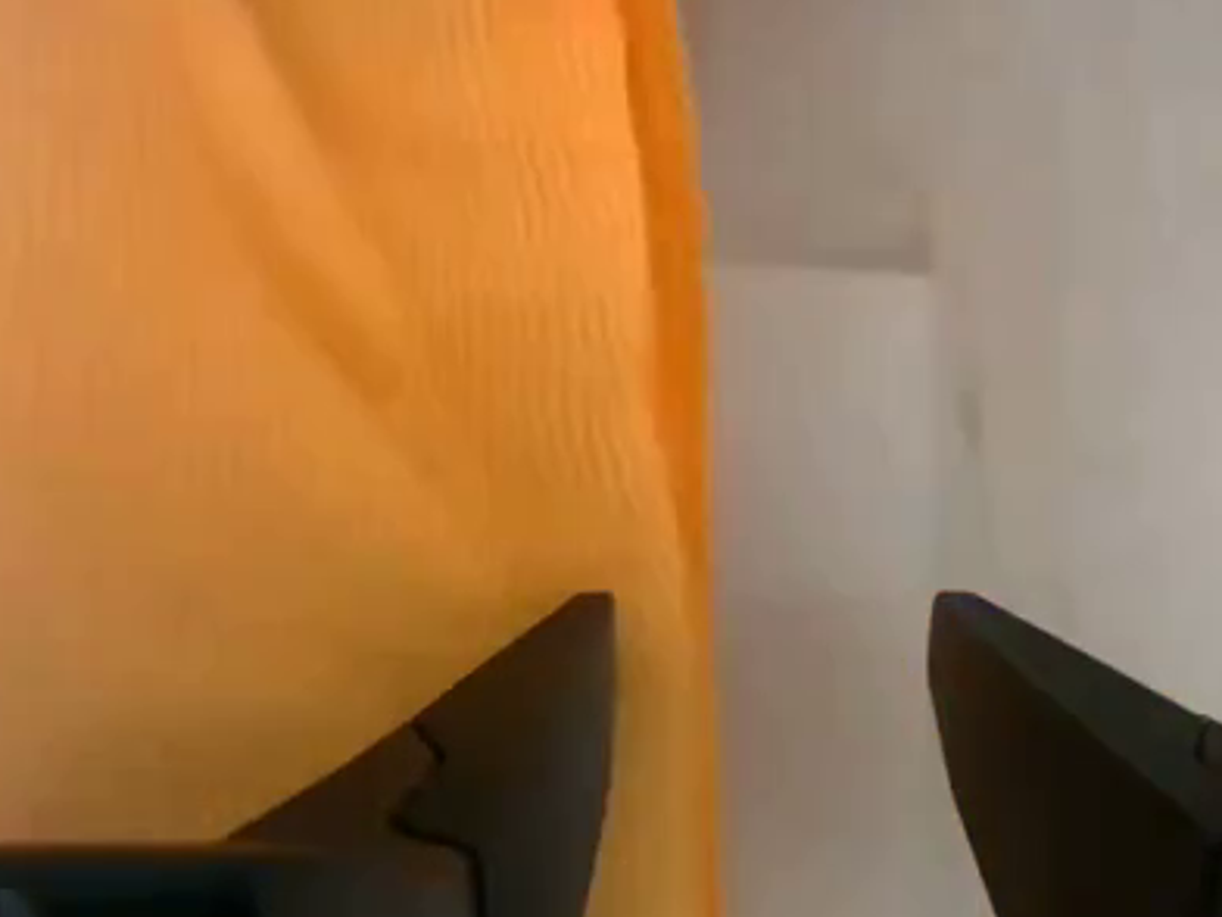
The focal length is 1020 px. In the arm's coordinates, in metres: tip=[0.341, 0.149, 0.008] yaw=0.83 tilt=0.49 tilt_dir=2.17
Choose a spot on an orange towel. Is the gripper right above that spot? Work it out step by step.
Orange towel: pixel (260, 297)
Where the gripper would land: (747, 618)
Gap right in the image ≈ -0.061 m
Gap up in the image ≈ 0.038 m
Image right, in the arm's axes = (cos(yaw), sin(yaw)) = (cos(0.83), sin(0.83)) = (0.675, 0.738)
Image up, in the arm's axes = (-sin(yaw), cos(yaw)) = (-0.738, 0.675)
Move = gap right × image right + gap up × image up = -0.061 × (0.675, 0.738) + 0.038 × (-0.738, 0.675) = (-0.069, -0.019) m
Target = tip + move = (0.341, 0.149) + (-0.069, -0.019) = (0.272, 0.130) m
Distance to move = √((-0.069)² + (-0.019)²) = 0.072 m
Lined up (within 0.02 m)? 0.072 ≥ 0.02, so no
